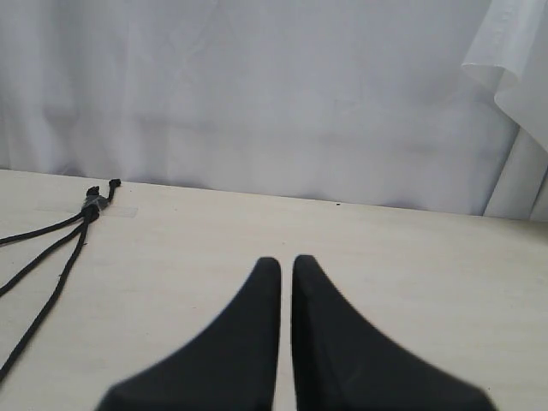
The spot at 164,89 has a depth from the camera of 68.5 centimetres.
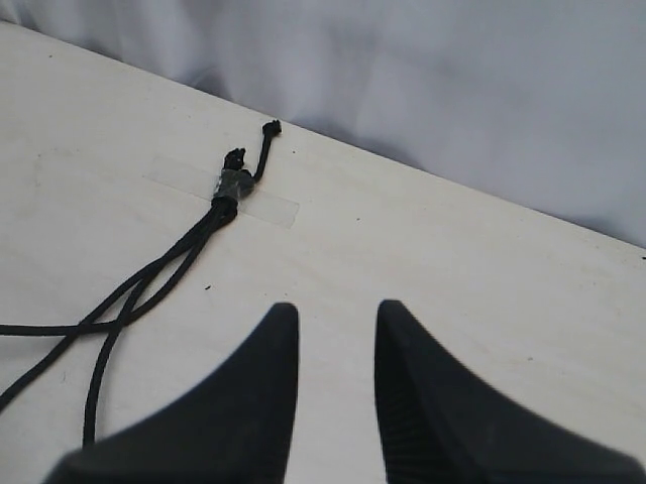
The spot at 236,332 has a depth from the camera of 37.3 centimetres.
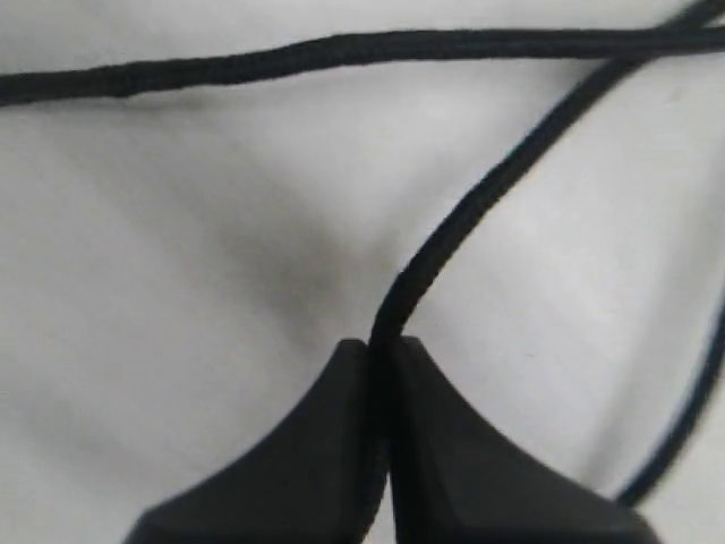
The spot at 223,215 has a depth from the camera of 15.0 centimetres.
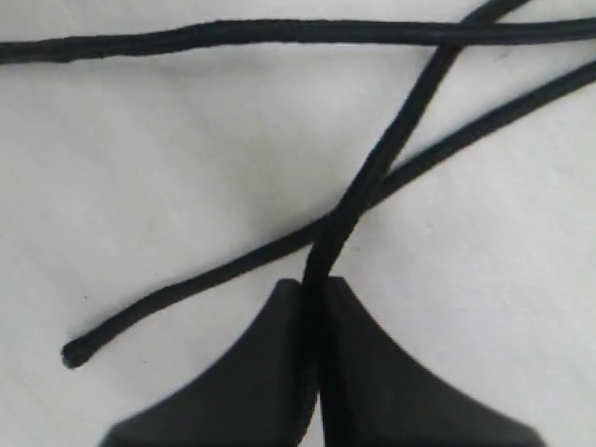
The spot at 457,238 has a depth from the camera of 16.4 centimetres.
